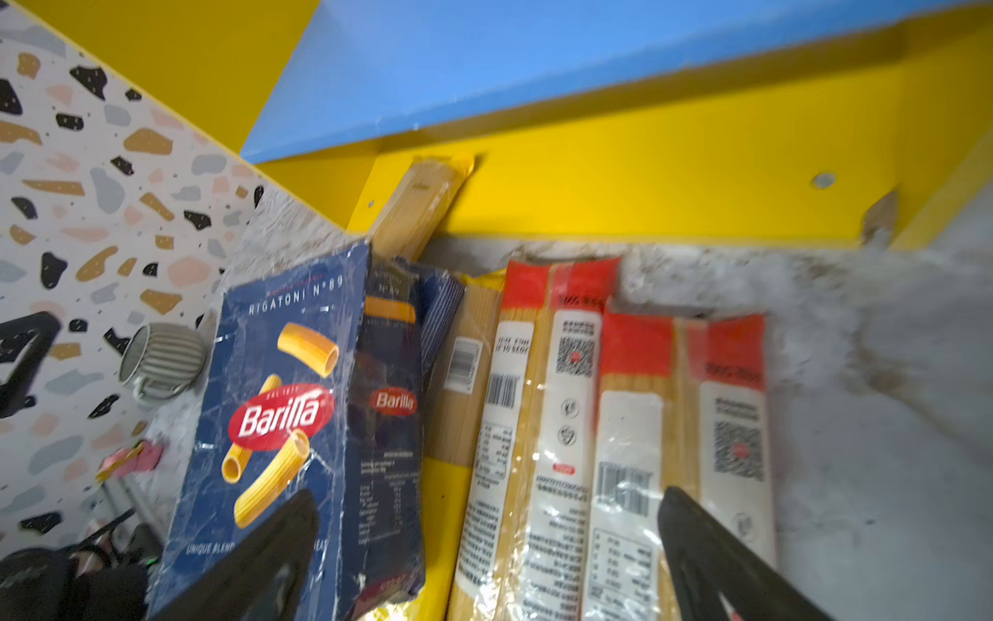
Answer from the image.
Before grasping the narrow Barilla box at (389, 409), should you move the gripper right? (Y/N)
N.

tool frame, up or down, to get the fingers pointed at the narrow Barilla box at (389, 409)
Down.

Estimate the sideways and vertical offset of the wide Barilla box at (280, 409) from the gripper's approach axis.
Left by 12.9cm; down by 6.5cm.

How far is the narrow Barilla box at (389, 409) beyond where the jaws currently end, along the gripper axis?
9.9cm.

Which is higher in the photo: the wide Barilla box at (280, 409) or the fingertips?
The wide Barilla box at (280, 409).

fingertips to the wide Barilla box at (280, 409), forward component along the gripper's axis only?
10.8cm.

